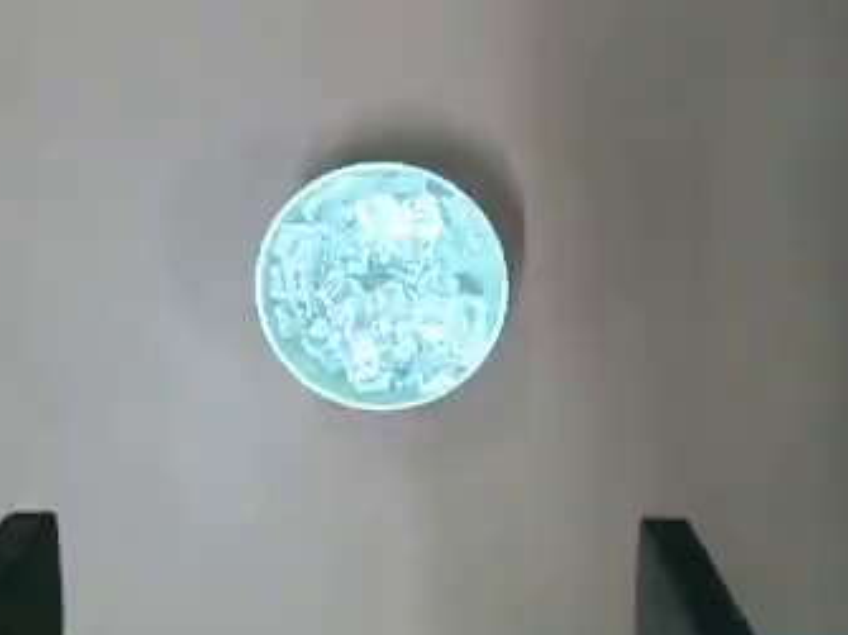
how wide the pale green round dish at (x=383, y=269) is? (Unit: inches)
Something like 5.4 in.
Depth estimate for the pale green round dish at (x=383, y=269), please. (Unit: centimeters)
53.7 cm.
